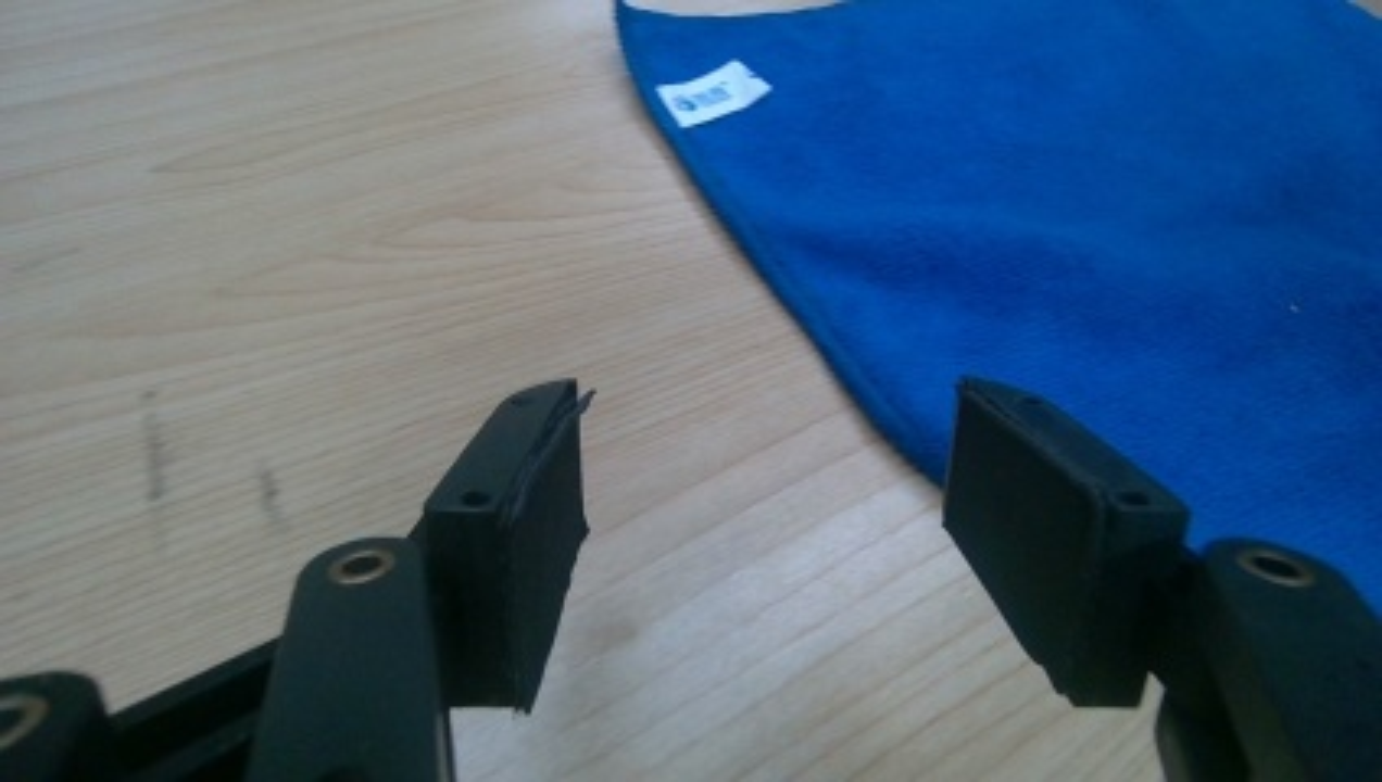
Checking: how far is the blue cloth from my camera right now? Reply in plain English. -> Relative to the camera, the blue cloth sits at a depth of 21.4 centimetres.
